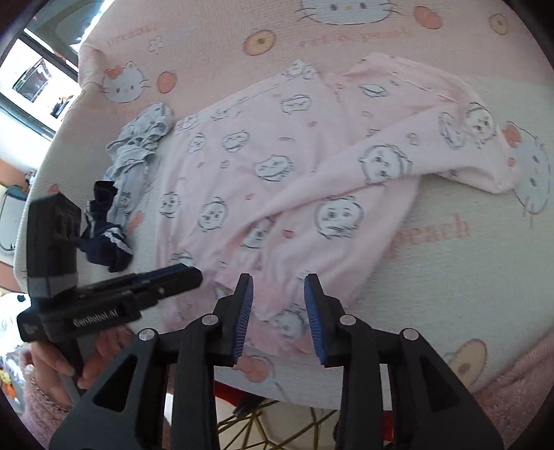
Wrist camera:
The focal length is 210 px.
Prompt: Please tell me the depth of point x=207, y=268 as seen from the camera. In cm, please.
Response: Looks like 21.8cm.

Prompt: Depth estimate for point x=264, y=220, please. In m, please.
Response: Approximately 0.206m.

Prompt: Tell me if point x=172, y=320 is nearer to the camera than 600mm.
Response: yes

